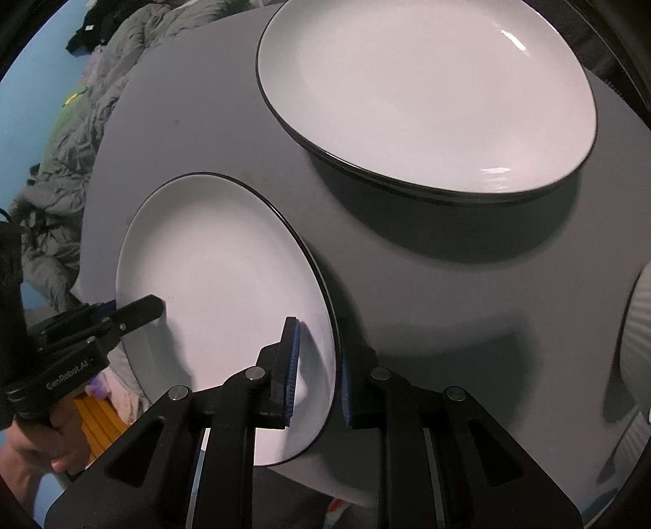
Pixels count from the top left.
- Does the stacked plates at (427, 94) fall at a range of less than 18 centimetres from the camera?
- Yes.
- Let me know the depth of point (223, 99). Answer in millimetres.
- That's 148 millimetres.
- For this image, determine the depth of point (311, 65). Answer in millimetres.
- The camera is 105 millimetres from point (311, 65).
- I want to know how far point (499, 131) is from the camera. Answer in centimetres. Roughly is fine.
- Maybe 8 centimetres.
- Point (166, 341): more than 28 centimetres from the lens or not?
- No.
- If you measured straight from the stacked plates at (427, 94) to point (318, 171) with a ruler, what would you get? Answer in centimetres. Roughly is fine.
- My estimate is 7 centimetres.
